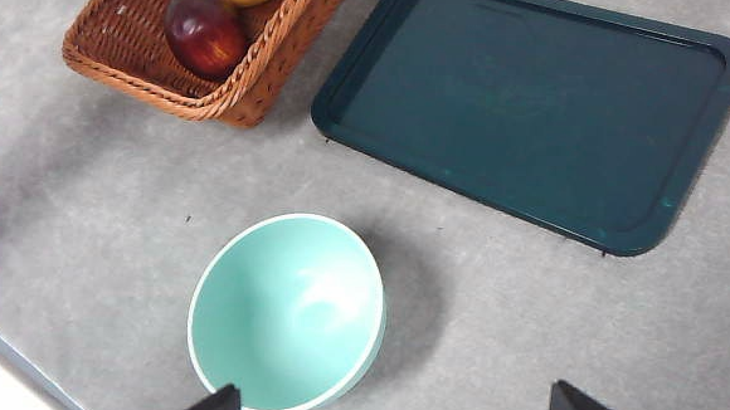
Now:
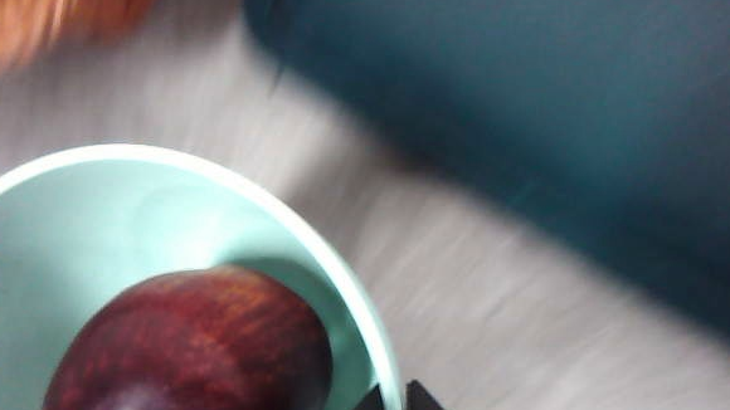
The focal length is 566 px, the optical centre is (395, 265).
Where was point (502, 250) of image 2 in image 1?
[448, 202]
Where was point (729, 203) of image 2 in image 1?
[555, 168]
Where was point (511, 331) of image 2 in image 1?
[453, 240]
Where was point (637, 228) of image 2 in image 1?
[512, 183]
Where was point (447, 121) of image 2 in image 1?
[420, 144]
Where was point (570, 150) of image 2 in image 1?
[479, 151]
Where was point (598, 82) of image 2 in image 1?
[492, 121]
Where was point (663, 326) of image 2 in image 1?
[529, 229]
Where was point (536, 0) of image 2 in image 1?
[462, 90]
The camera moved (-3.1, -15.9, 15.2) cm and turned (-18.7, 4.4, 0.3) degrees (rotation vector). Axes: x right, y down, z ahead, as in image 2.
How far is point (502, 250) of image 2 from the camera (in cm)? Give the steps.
Same point in image 1: (448, 202)
Lens distortion: small
Corrected for the turn = (448, 202) rotated by (18.7, -4.4, -0.3) degrees = (406, 1)
Shift in y = 1 - 250 = -249 px
Pixels from centre = 1 - 265 = -264 px
Depth = (focal length * move down - pixels from centre * move ahead) / shift = (566 * (-15.9) - (-264) * 15.2) / (-249) = (-8999.4 - (-4012.8)) / (-249) = -4986.6 / (-249) = 20.0 cm
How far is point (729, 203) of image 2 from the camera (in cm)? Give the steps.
Same point in image 1: (555, 168)
Lens distortion: small
Corrected for the turn = (555, 168) rotated by (18.7, -4.4, -0.3) degrees = (524, -38)
Shift in y = -38 - 203 = -241 px
Pixels from centre = -38 - 265 = -303 px
Depth = (focal length * move down - pixels from centre * move ahead) / shift = (566 * (-15.9) - (-303) * 15.2) / (-241) = (-8999.4 - (-4605.6)) / (-241) = -4393.8 / (-241) = 18.2 cm
